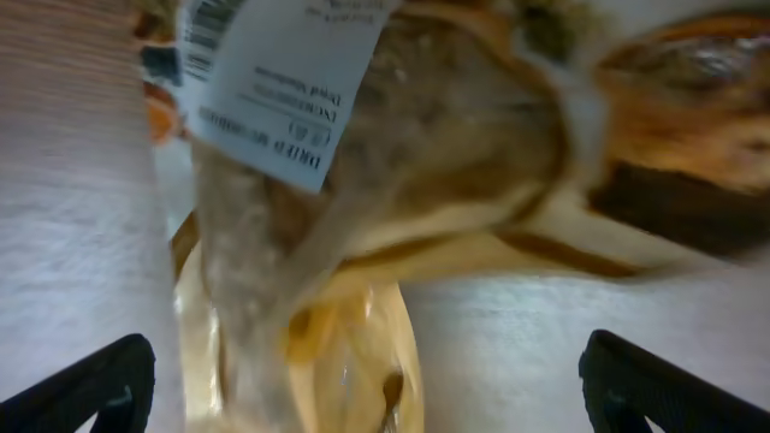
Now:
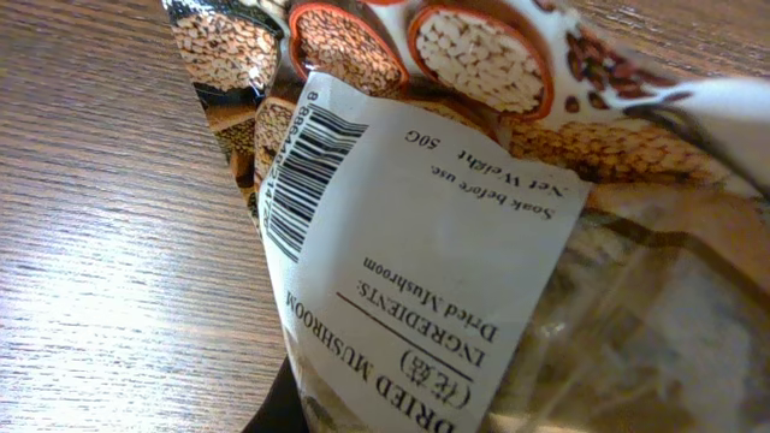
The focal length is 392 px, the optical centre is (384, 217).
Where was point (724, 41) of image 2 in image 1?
out of view
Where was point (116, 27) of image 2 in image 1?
out of view
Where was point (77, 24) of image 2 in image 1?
out of view
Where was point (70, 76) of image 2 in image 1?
out of view
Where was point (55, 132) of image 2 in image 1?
out of view
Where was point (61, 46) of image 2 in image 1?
out of view
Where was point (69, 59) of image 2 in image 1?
out of view
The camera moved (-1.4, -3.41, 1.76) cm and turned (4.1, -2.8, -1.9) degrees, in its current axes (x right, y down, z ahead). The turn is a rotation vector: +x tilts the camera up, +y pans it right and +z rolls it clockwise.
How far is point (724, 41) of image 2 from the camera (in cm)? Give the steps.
Same point in image 1: out of view, so can't triangulate
Depth ≈ 8.4 cm
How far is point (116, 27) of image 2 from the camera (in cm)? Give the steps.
Same point in image 1: out of view, so can't triangulate
Depth ≈ 7.8 cm
